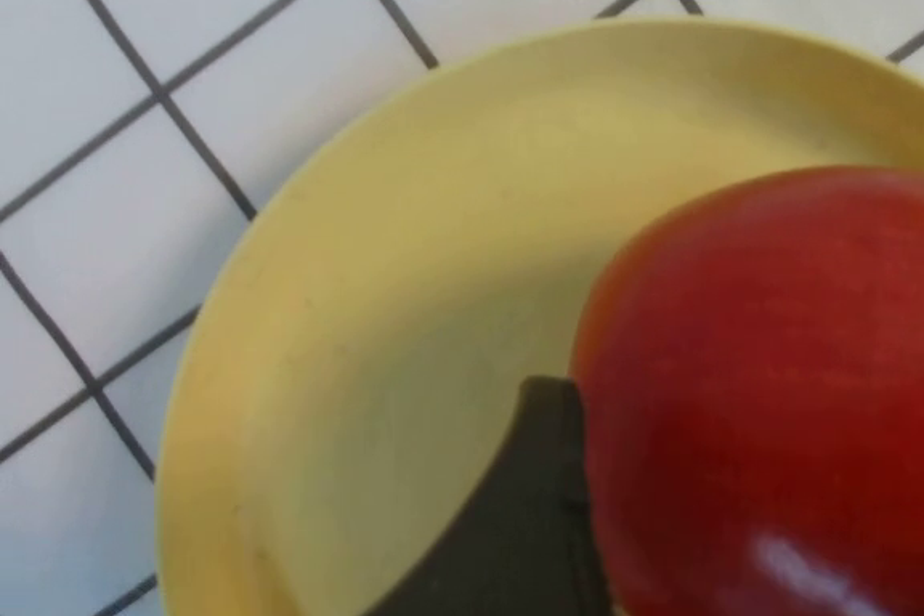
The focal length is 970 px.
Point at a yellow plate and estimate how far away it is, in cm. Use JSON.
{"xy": [414, 276], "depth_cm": 20.0}
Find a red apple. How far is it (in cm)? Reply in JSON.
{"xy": [799, 352], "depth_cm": 10.1}
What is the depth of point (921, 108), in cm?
18.0
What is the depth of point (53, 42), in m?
0.207
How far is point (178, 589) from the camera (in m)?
0.192
